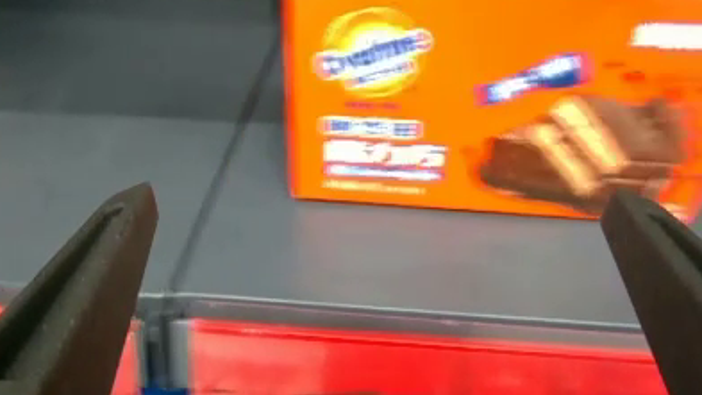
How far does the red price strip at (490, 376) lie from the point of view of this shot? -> approximately 22.5cm
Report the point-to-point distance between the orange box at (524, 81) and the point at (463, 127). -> approximately 3.2cm
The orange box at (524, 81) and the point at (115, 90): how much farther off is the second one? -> approximately 11.9cm
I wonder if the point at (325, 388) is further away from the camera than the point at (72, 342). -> yes
